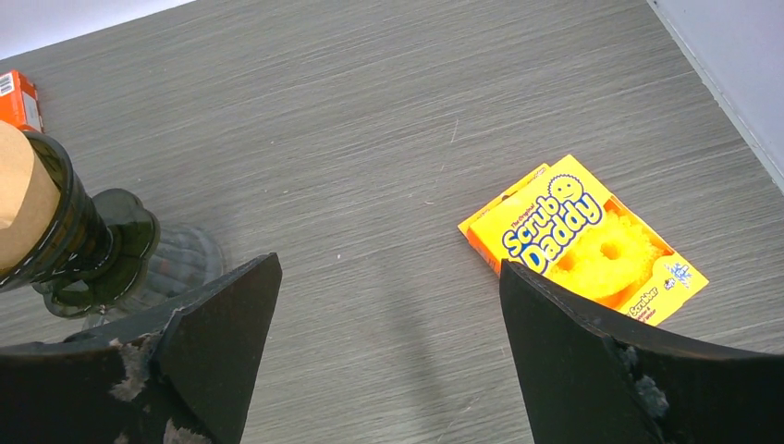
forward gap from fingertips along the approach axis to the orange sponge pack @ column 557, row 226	10.9 cm
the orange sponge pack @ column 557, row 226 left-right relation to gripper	Right
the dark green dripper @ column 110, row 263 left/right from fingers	Left 19.5 cm
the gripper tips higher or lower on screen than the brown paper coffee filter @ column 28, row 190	Lower
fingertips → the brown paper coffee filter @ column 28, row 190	20.3 cm
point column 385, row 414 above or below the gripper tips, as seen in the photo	Below
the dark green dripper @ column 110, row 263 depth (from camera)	27.6 cm
